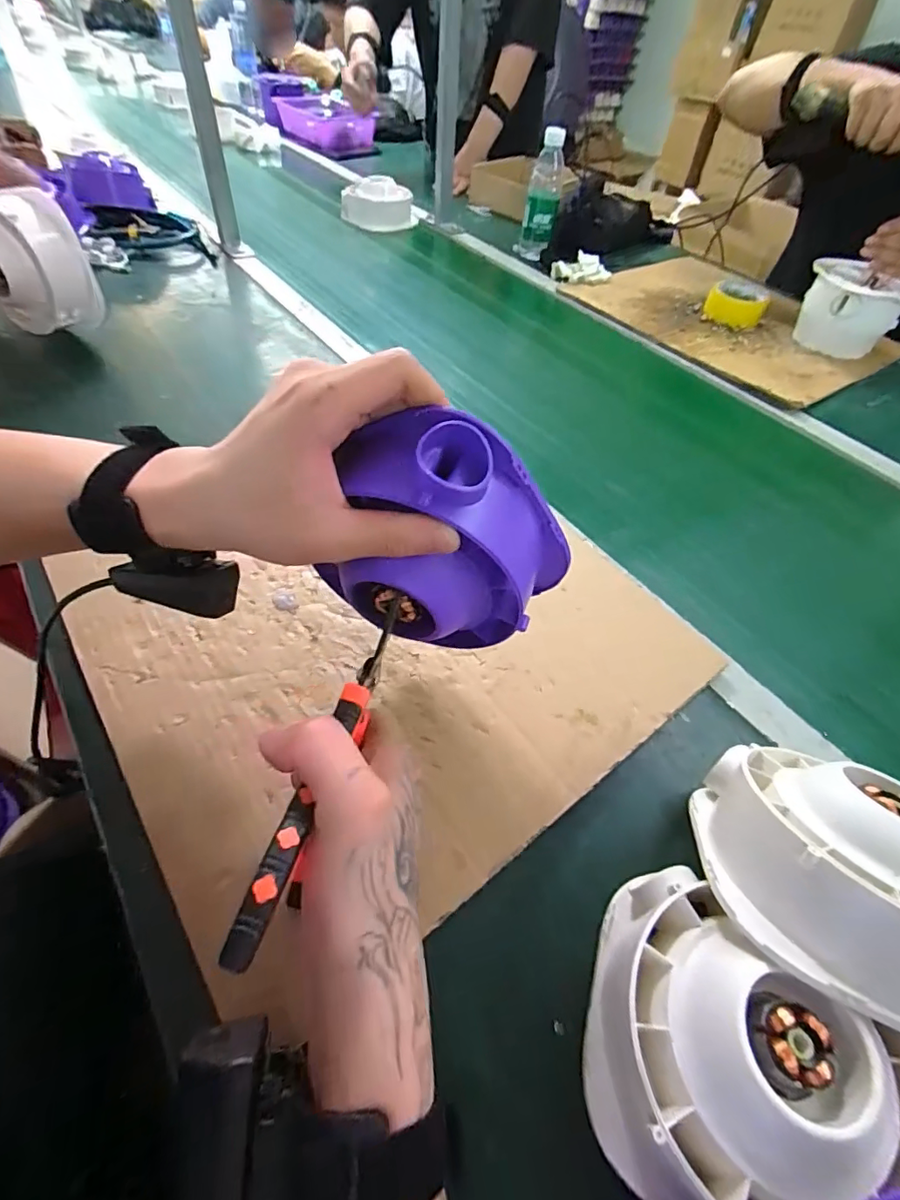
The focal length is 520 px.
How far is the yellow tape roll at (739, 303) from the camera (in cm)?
88.9
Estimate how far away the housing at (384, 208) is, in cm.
107.4
